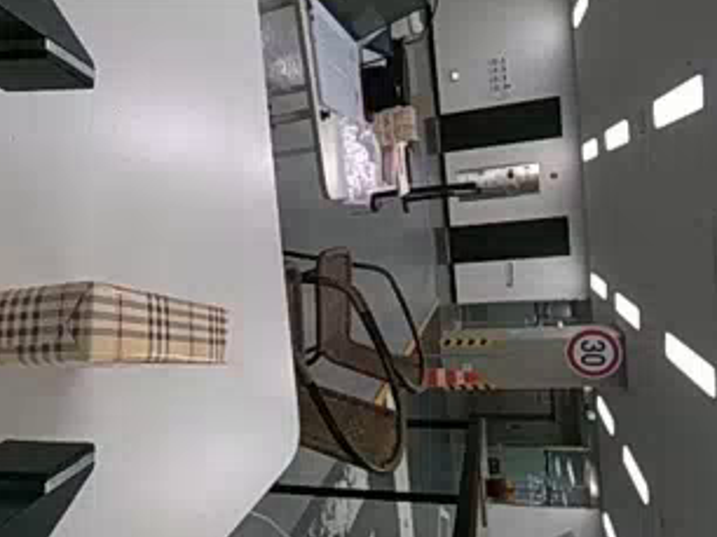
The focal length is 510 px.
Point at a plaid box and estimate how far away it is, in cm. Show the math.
Pixel: (71, 324)
Opposite edges: (66, 282), (68, 362)
Size in the image = √((68 - 66)² + (362 - 282)²) = 80 px
True size ≈ 3.0 cm
Depth = focal length · true size / size in the image = 510 · 3.0 / 80 = 19.1 cm
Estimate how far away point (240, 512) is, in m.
0.483
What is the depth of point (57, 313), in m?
0.190
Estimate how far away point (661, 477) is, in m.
5.807
